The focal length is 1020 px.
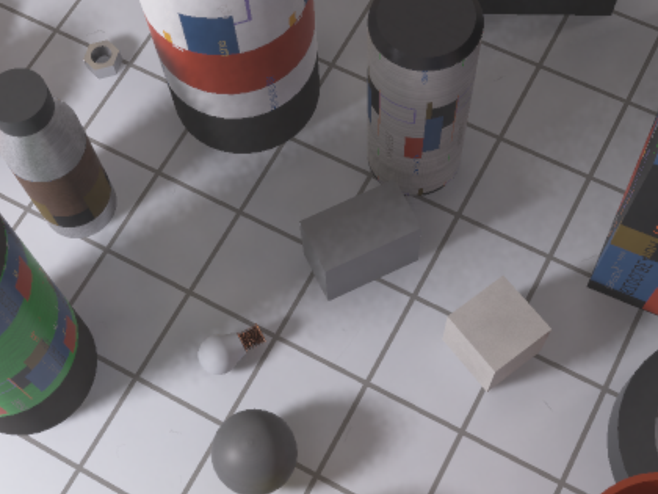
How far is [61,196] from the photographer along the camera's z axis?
0.528m

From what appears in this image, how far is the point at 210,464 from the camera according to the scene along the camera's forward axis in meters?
0.521

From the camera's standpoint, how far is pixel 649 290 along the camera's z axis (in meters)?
0.523

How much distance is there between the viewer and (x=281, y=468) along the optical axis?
485mm

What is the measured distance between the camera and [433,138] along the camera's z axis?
51.6cm

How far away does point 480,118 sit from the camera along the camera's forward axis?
597 millimetres

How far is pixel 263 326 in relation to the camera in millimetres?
550

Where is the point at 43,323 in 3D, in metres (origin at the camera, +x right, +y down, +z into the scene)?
(-0.129, 0.035, 0.456)

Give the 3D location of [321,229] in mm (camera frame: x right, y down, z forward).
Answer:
(-4, -9, 524)

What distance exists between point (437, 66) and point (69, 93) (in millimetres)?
258

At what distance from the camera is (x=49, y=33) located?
24.88 inches

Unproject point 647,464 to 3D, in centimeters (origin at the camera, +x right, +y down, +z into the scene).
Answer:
(15.3, 10.4, 49.0)

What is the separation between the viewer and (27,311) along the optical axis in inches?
17.16
